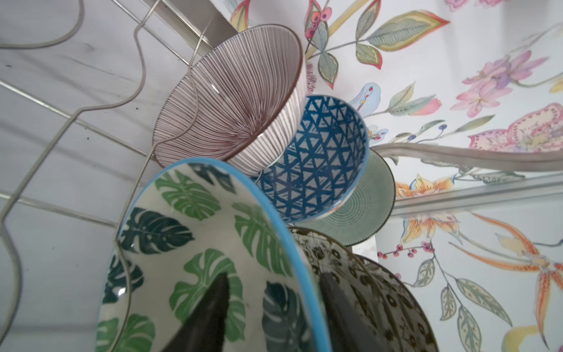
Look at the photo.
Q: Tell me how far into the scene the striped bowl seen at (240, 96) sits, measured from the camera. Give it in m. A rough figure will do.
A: approximately 0.17 meters
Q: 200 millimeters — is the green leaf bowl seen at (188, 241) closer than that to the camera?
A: yes
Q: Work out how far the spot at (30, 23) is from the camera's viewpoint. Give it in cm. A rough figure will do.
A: approximately 12 centimeters
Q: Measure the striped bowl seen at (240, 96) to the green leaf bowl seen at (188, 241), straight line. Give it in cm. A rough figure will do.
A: approximately 11 centimeters
